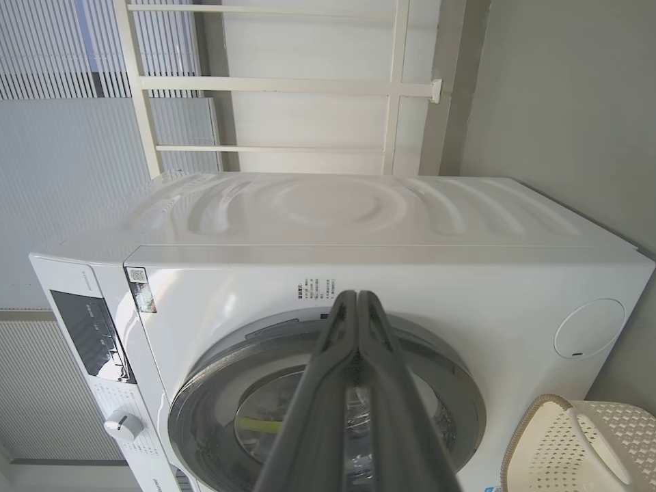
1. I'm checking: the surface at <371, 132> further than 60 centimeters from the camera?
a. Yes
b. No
a.
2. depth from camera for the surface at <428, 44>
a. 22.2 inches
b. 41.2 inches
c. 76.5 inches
b.
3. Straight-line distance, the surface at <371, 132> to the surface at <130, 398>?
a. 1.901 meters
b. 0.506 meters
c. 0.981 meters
c.
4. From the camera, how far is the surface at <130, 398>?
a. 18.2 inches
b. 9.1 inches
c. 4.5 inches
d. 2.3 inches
a.
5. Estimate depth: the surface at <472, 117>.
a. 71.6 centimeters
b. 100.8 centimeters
b.
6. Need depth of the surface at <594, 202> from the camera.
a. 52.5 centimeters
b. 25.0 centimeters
a.
